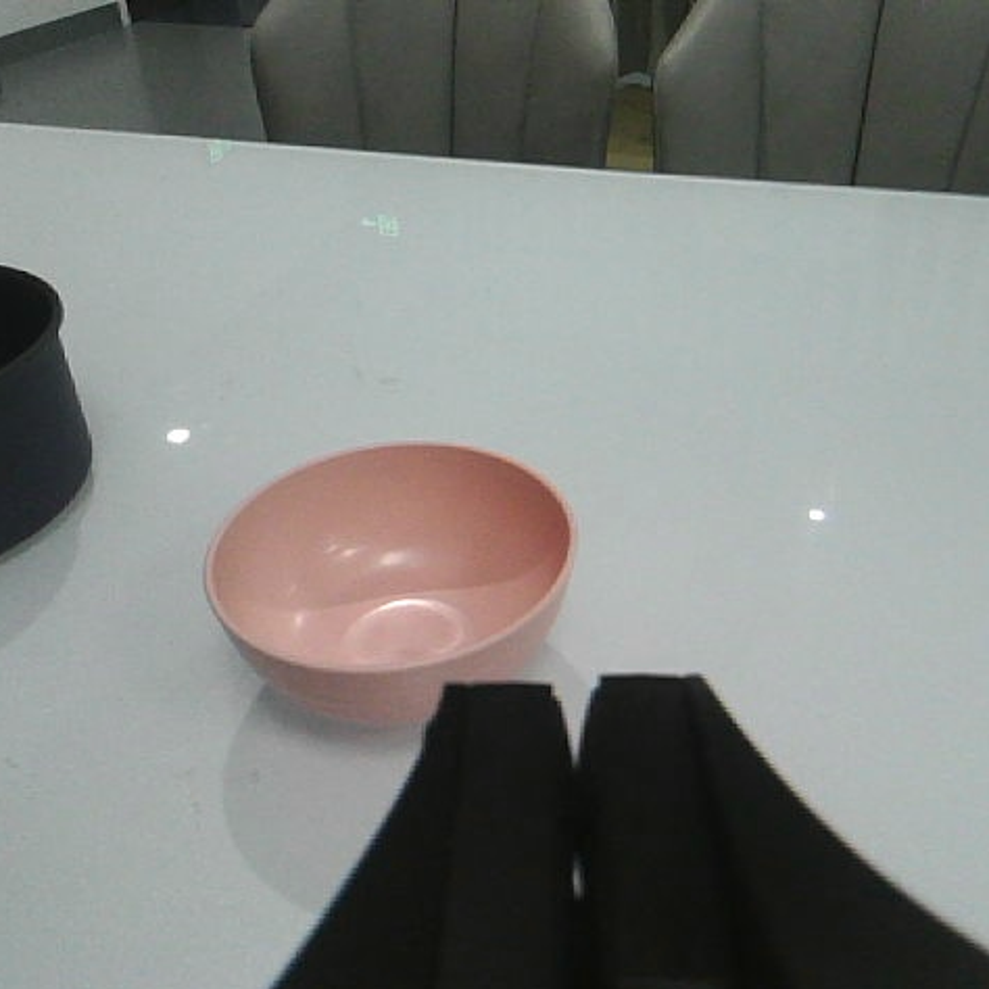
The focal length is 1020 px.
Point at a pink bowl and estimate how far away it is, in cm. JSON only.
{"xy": [393, 572], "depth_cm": 43.6}
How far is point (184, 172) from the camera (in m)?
0.907
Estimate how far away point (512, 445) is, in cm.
54.8
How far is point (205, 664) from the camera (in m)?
0.414
